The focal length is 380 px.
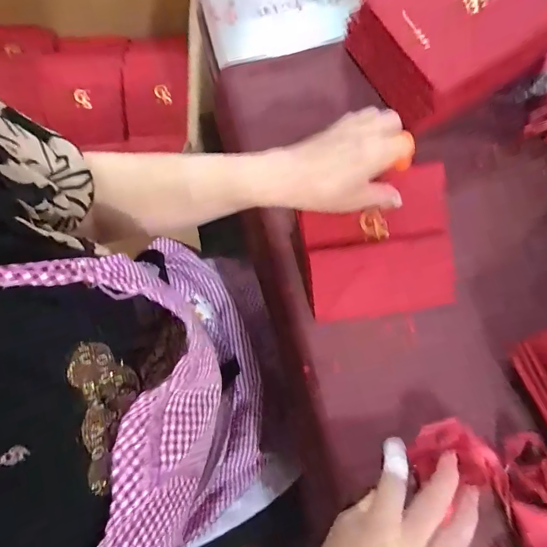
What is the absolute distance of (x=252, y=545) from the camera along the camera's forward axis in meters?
0.544

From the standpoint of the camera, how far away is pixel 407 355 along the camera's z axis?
37.1 centimetres

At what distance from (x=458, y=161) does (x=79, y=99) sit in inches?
25.76

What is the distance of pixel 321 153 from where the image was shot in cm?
31.5

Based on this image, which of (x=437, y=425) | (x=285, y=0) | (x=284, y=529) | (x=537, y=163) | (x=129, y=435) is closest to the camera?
(x=129, y=435)

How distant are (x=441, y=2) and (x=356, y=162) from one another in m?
0.215

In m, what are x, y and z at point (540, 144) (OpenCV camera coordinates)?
(0.291, -0.141, 0.411)

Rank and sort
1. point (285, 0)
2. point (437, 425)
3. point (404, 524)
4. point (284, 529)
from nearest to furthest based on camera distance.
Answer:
1. point (404, 524)
2. point (437, 425)
3. point (285, 0)
4. point (284, 529)

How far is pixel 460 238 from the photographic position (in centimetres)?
42.7

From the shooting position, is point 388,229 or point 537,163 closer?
point 388,229

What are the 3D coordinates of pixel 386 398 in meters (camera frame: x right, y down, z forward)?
(0.108, 0.119, 0.359)

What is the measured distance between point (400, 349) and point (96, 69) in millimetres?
718

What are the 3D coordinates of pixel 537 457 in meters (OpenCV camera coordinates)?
(0.238, 0.166, 0.339)

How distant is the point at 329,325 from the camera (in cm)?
37.7

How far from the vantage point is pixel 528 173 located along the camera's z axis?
416mm

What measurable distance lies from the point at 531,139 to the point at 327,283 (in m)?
0.279

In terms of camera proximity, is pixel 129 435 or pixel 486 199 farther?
pixel 486 199

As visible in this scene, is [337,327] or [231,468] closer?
[337,327]

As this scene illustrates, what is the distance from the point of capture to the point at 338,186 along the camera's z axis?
316 mm

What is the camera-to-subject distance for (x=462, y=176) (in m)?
0.420

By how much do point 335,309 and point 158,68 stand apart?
1.986 ft

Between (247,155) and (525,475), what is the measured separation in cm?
37.6

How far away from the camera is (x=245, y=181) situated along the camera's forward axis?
0.324 m
